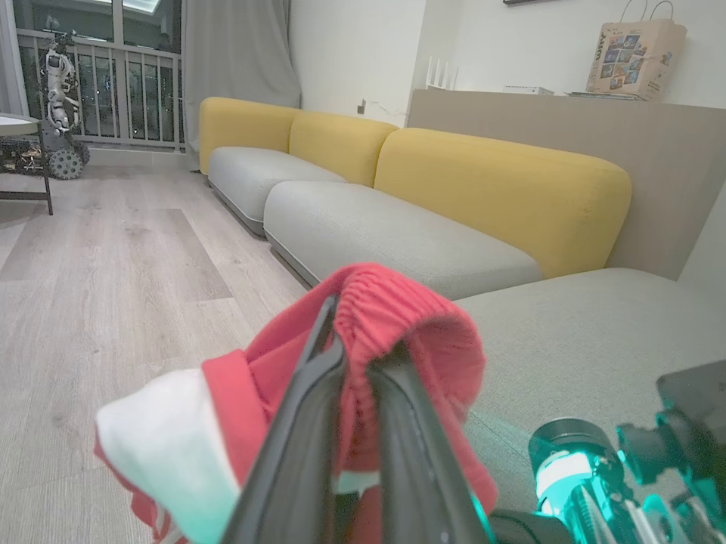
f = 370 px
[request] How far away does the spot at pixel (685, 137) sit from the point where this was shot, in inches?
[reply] 42.9 in from the camera.
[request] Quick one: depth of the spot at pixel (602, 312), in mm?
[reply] I'd estimate 789 mm.
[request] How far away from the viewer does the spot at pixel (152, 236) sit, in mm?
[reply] Around 1768 mm.
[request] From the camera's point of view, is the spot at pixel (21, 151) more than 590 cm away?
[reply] No.
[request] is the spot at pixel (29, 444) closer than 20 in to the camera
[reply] No.
